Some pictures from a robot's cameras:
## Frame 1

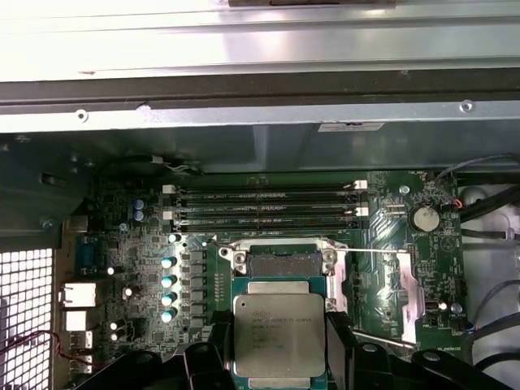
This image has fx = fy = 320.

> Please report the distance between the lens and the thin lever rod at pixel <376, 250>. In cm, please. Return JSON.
{"estimate_cm": 25.5}
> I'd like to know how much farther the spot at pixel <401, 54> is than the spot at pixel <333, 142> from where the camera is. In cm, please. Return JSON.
{"estimate_cm": 10.4}
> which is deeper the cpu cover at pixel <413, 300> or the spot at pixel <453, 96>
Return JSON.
{"estimate": "cpu cover at pixel <413, 300>"}
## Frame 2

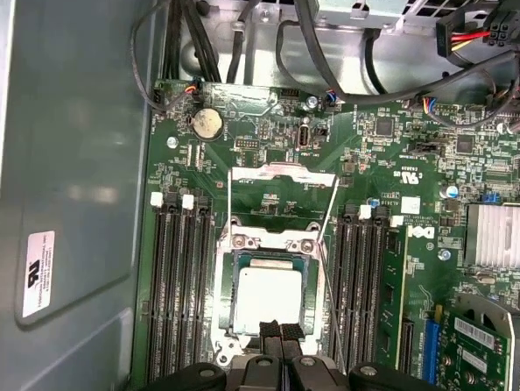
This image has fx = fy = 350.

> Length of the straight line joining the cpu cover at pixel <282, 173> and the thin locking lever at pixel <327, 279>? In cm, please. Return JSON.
{"estimate_cm": 7.8}
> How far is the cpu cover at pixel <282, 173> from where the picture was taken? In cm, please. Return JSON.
{"estimate_cm": 23.9}
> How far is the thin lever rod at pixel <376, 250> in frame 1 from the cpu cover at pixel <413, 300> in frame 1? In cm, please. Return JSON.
{"estimate_cm": 6.1}
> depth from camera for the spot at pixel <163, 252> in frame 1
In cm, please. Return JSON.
{"estimate_cm": 25.8}
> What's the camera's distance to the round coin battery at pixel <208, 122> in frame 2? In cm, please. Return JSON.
{"estimate_cm": 23.5}
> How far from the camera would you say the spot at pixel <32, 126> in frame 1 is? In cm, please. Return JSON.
{"estimate_cm": 11.6}
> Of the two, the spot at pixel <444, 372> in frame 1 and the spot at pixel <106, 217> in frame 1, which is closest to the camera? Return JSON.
{"estimate": "spot at pixel <444, 372> in frame 1"}
